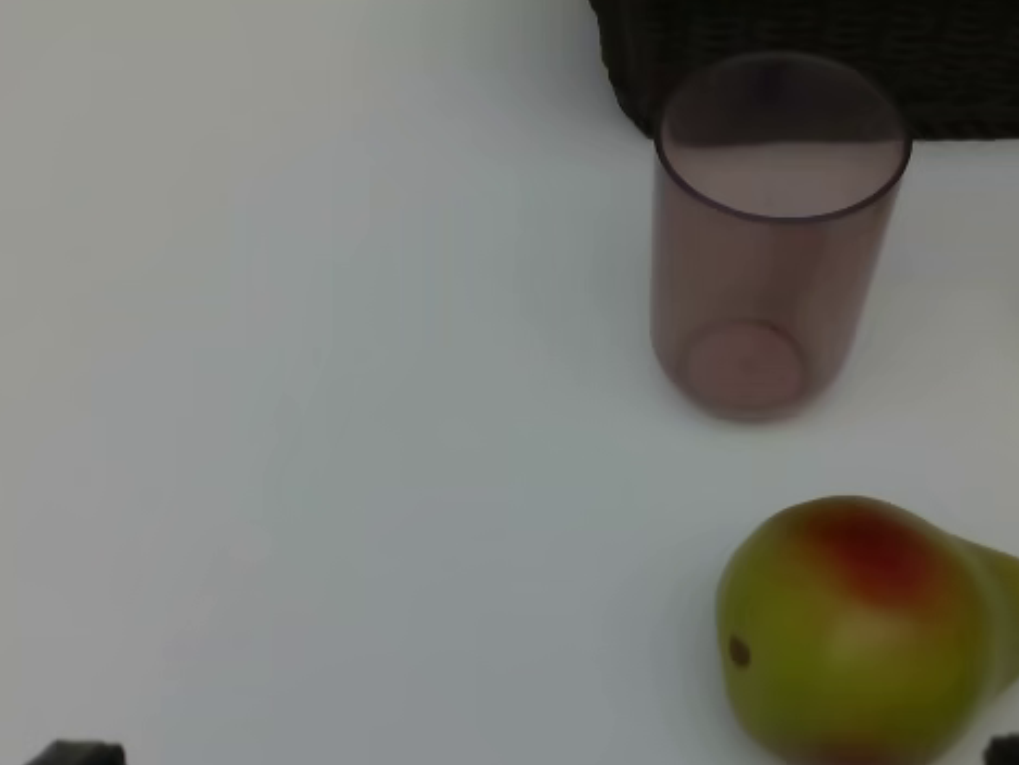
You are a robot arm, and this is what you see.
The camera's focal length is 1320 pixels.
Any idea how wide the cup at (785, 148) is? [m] I'd say 0.056m.
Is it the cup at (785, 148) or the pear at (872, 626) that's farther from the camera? The cup is farther.
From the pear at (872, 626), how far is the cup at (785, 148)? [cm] About 13.3cm.
